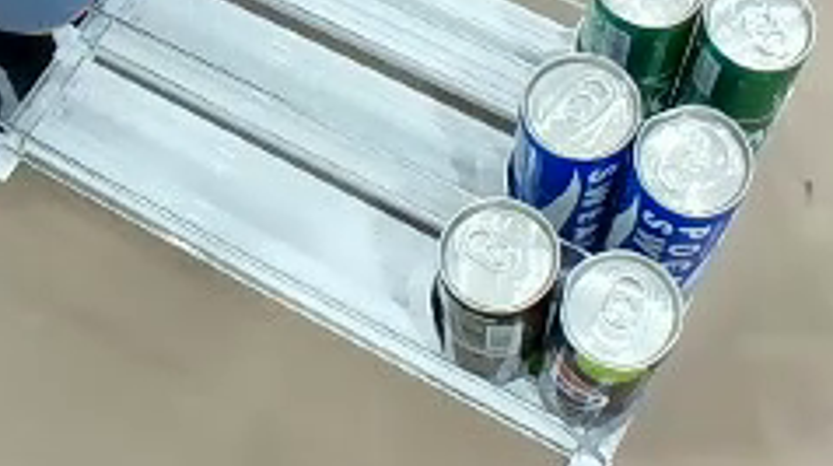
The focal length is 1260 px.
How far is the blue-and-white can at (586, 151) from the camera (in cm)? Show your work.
Real span ≈ 4.7 cm
Endpoints: (518, 134), (626, 161)
Span in the image = √((626 − 518)² + (161 − 134)²) = 111 px
Depth = focal length × real span / span in the image = 1260 × 4.7 / 111 = 53.4 cm
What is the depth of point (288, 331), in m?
0.646
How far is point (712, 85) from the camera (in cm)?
55.4
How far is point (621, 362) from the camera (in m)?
0.497
